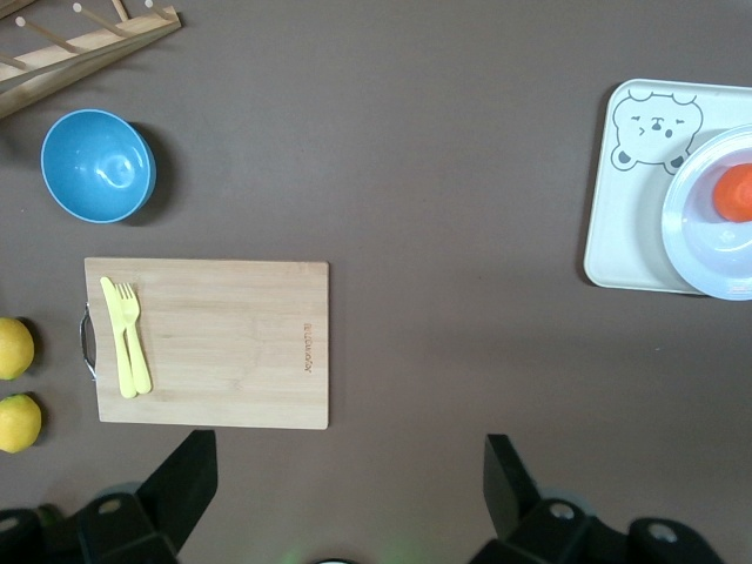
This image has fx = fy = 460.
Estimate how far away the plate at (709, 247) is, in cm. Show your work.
Real size: about 19.9 cm
Opposite edges: (706, 142), (706, 293)
Apparent size = 293 - 142 = 151 px
Distance from the camera = focal length * real size / apparent size = 460 * 19.9 / 151 = 60.6 cm
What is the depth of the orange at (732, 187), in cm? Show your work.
Real size: about 6.8 cm
Opposite edges: (732, 167), (732, 221)
Apparent size = 221 - 167 = 54 px
Distance from the camera = focal length * real size / apparent size = 460 * 6.8 / 54 = 57.9 cm
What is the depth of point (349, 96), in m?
0.584
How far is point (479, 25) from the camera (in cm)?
56.8
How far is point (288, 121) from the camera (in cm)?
59.0
